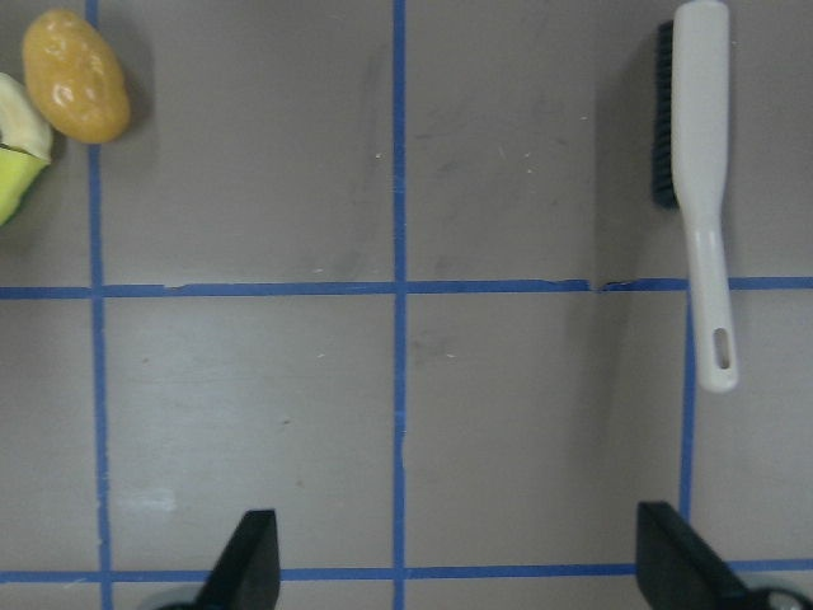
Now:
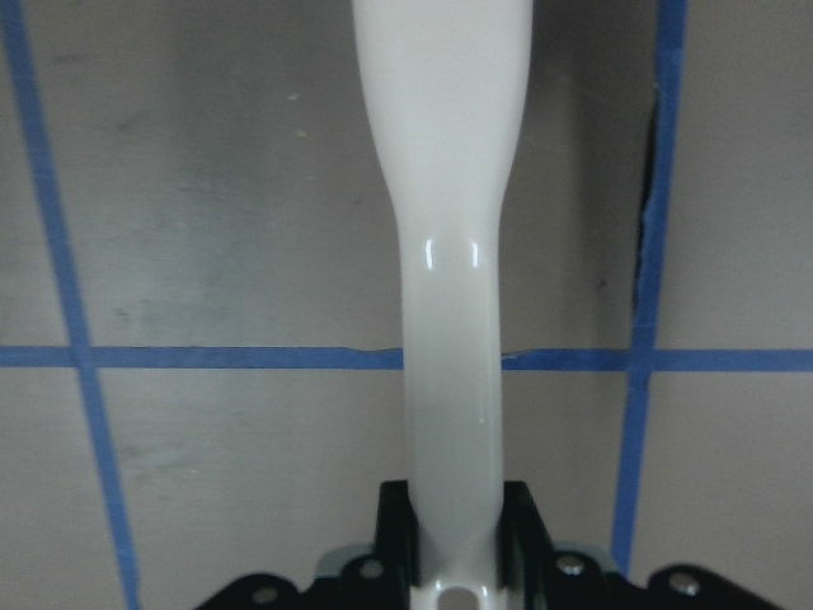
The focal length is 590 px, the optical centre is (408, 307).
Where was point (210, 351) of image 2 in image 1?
[470, 284]
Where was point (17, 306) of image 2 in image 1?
[369, 259]
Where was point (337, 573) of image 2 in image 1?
on the gripper
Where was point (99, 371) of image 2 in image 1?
[407, 295]
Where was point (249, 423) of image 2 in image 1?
[486, 327]
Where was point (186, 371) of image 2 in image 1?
[455, 296]
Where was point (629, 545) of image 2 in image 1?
[693, 401]
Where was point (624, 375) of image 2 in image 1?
[684, 297]
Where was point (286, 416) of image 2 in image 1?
[507, 322]
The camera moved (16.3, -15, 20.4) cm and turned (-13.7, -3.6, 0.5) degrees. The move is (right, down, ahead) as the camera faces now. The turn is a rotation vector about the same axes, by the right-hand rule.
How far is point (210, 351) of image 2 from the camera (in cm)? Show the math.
Match in image 1: (470, 284)
Lens distortion: small
With the camera's turn undone = (470, 284) rotated by (13.7, 3.6, -0.5) degrees = (510, 137)
Disparity in x = 510 - 210 = 300 px
Pixels from centre = 510 - 408 = 102 px
Depth = (focal length · move right - pixels from centre · move ahead) / disparity = (590 · 16.3 - 102 · 20.4) / 300 = (9617 - 2080.8) / 300 = 7536.2 / 300 = 25.1 cm
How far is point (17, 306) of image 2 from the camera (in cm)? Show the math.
Match in image 1: (369, 259)
Lens distortion: small
With the camera's turn undone = (369, 259) rotated by (13.7, 3.6, -0.5) degrees = (404, 112)
Disparity in x = 404 - 17 = 387 px
Pixels from centre = 404 - 408 = -4 px
Depth = (focal length · move right - pixels from centre · move ahead) / disparity = (590 · 16.3 - (-4) · 20.4) / 387 = (9617 - (-81.6)) / 387 = 9698.6 / 387 = 25.1 cm
